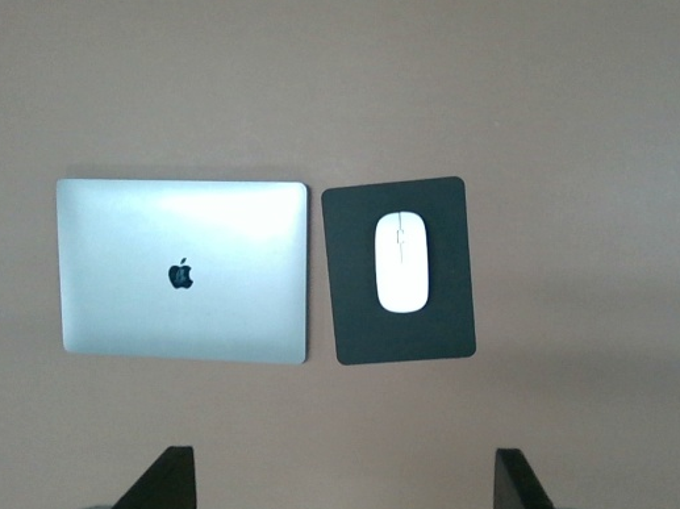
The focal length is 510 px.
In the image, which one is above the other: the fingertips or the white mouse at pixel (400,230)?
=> the white mouse at pixel (400,230)
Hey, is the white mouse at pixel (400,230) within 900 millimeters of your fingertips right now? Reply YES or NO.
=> YES
